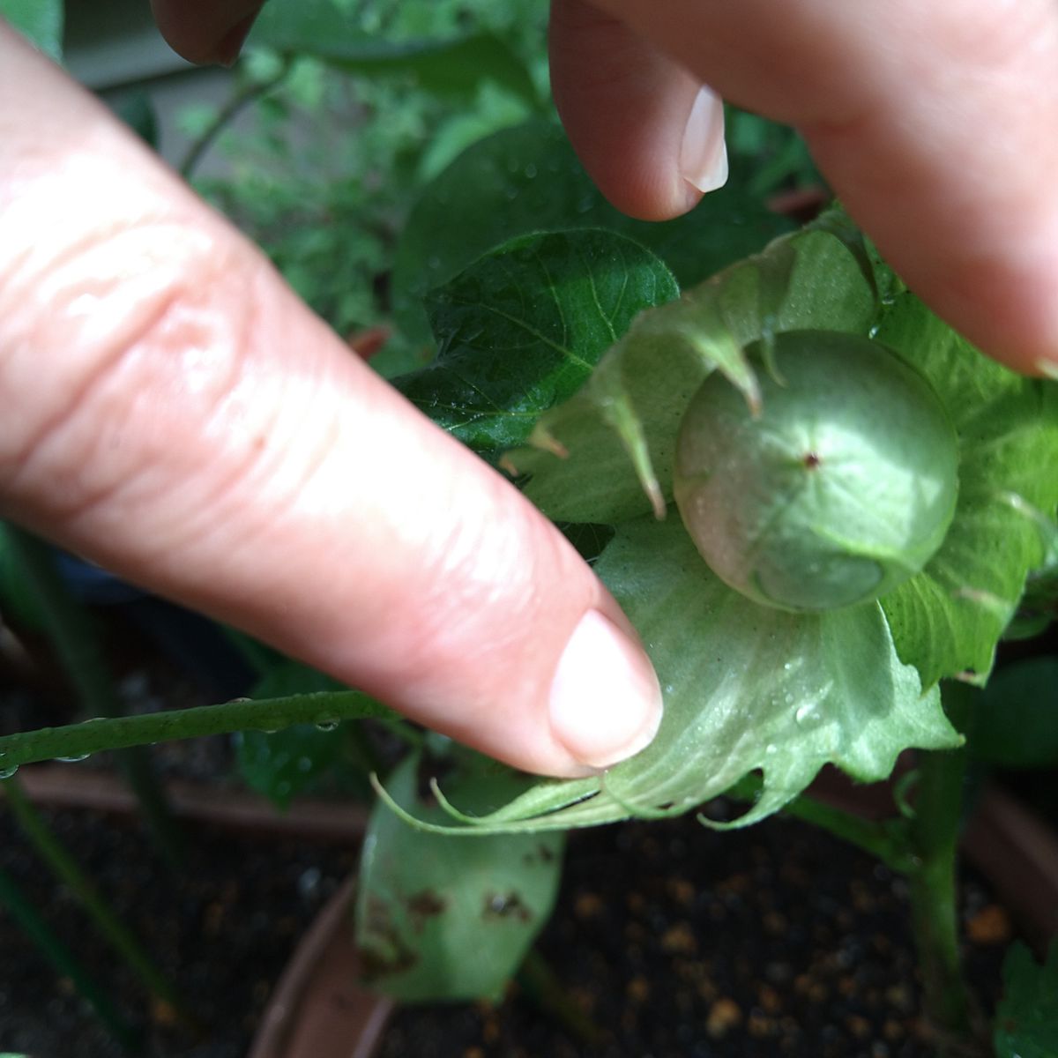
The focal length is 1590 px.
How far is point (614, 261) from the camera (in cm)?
13.5
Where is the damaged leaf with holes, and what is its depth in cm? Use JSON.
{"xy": [449, 896], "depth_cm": 19.0}
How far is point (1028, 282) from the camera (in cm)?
12.6
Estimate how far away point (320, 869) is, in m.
0.251
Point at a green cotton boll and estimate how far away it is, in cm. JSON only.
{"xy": [819, 473], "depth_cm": 12.2}
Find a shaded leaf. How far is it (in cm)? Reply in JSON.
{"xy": [552, 201], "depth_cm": 19.3}
